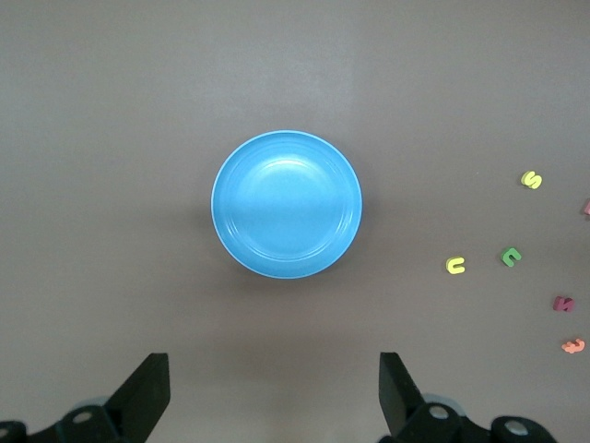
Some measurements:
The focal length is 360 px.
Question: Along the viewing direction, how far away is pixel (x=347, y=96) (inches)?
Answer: 18.2 inches

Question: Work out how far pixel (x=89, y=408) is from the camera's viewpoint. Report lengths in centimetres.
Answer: 10.8 centimetres

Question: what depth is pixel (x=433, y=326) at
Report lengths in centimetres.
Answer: 54.2 centimetres

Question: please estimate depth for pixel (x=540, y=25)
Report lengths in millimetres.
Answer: 453 millimetres

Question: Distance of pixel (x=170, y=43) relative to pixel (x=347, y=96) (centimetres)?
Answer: 23.0 centimetres

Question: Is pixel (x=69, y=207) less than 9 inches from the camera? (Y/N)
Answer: N

